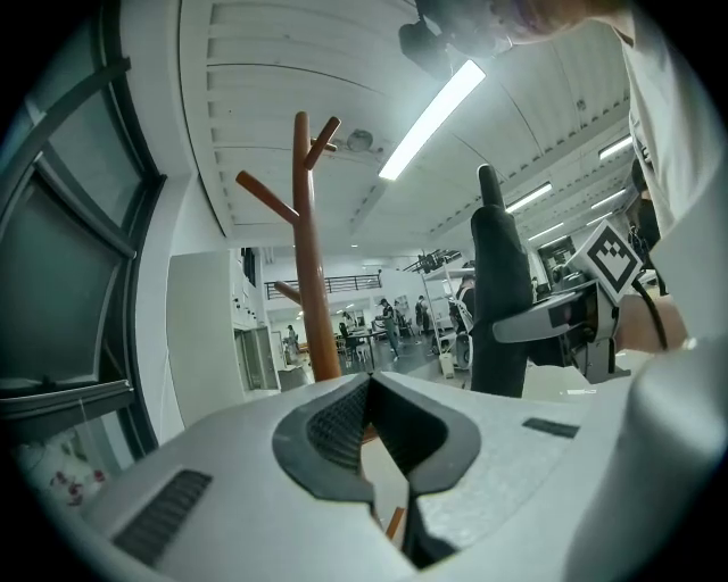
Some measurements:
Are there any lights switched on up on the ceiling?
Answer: Yes, there are.
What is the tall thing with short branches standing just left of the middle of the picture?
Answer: It is a brown, tree-like stand with short pegs sticking out like branches.
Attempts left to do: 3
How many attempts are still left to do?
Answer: There are 3 attempts left to do.
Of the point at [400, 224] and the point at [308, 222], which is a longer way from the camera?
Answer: Between the point at [400, 224] and the point at [308, 222], the object deeper in the scene is the point at [400, 224].
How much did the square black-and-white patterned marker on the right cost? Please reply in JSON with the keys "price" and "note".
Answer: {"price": null, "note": "The photo can't show what the marker cost."}
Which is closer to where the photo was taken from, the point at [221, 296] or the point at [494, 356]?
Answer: Comparing the point at [221, 296] with the point at [494, 356], the nearer to the camera is the point at [494, 356].
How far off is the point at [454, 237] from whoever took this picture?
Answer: The camera depth at the point at [454, 237] is 3937 mm.
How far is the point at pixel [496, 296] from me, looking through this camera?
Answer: In this image, the depth of the point at pixel [496, 296] is roughly 156 mm.
